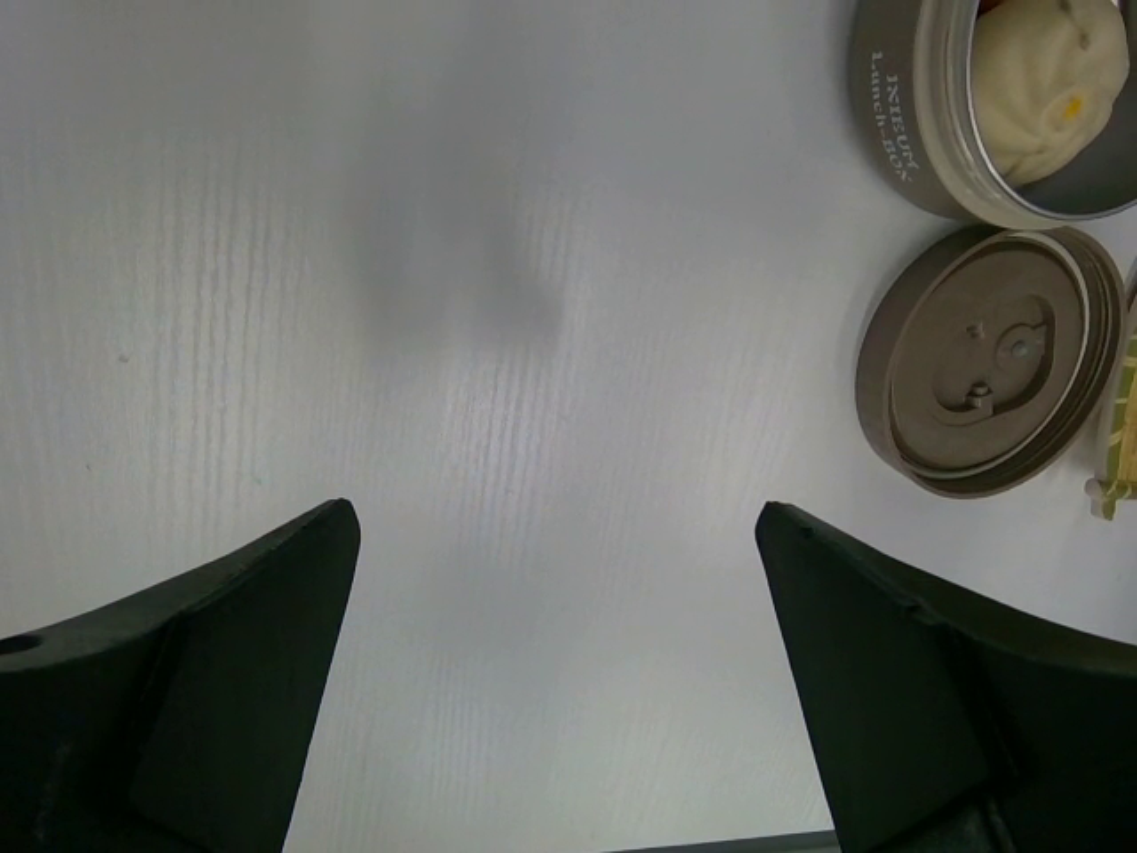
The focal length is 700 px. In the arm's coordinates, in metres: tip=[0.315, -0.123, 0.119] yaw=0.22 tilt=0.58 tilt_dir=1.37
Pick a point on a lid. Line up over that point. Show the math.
Lid: at (992, 342)
Where the gripper would land: (489, 388)
Error right in the image ≈ 0.214 m
Error up in the image ≈ 0.008 m
Image right, in the arm's axes = (cos(yaw), sin(yaw)) = (cos(0.22), sin(0.22)) = (0.976, 0.218)
Image up, in the arm's axes = (-sin(yaw), cos(yaw)) = (-0.218, 0.976)
Move = error right * image right + error up * image up = 0.214 * (0.976, 0.218) + 0.008 * (-0.218, 0.976) = (0.207, 0.054) m
Goal = tip + move = (0.315, -0.123) + (0.207, 0.054) = (0.522, -0.069) m
Distance to move = sqrt(0.207^2 + 0.054^2) = 0.214 m
Lined up already (within 0.02 m)? 0.214 >= 0.02, so no
